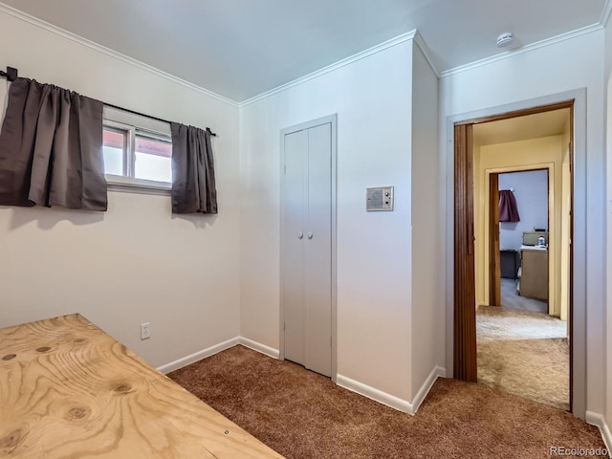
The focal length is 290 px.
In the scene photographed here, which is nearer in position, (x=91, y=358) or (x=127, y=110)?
(x=91, y=358)

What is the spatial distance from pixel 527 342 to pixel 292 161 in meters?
2.96

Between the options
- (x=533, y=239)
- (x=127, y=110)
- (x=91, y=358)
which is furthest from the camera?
(x=533, y=239)

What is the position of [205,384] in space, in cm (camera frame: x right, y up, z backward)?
(-75, -115, -216)

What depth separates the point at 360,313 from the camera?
6.81 ft

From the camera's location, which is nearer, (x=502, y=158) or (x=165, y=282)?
(x=165, y=282)

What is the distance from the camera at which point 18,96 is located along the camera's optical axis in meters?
1.64

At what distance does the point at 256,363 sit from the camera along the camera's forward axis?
2.50 metres

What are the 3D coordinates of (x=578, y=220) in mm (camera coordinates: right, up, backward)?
(1700, 57, -1821)

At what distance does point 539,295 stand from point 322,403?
15.4 feet

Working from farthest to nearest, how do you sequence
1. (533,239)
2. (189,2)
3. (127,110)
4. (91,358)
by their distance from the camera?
(533,239) → (127,110) → (189,2) → (91,358)

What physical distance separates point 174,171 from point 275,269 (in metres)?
1.17

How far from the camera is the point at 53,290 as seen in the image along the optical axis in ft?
5.85

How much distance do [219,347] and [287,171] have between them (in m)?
1.74

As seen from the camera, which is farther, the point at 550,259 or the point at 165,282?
the point at 550,259

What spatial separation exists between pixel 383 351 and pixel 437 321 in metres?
0.64

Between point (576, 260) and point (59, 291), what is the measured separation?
3230 mm

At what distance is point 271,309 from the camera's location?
267 centimetres

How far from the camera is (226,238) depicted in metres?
2.79

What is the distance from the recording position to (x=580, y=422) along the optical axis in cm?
177

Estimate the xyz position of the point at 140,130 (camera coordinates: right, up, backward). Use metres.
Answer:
(-1.25, 0.75, -2.20)

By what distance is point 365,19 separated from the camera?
172 cm

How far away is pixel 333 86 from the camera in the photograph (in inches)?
87.7
